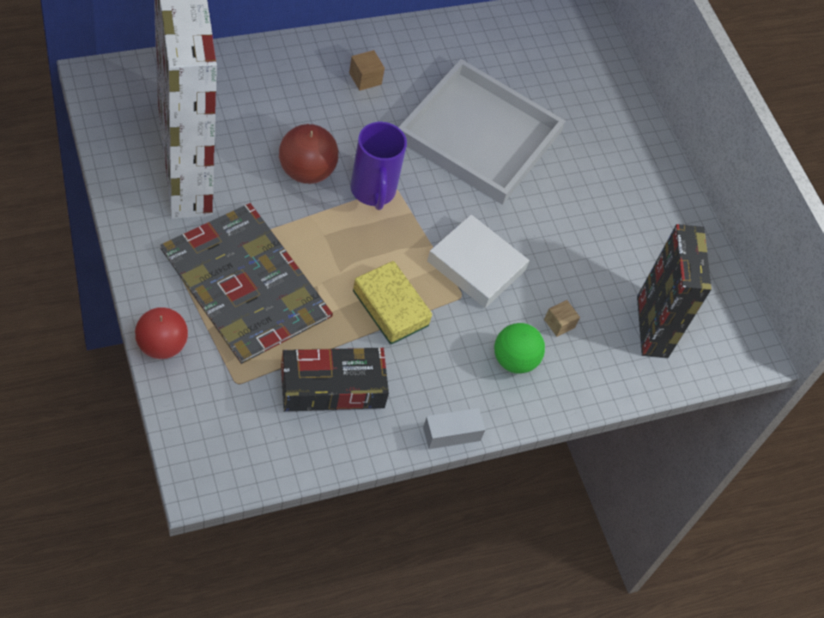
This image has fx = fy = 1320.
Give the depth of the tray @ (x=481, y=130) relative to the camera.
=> 1.95 m.
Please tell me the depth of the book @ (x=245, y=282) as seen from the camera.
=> 1.74 m.
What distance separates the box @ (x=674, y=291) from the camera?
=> 1.67 m.
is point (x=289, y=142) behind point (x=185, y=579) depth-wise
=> No.
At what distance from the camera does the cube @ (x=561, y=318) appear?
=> 1.76 m.
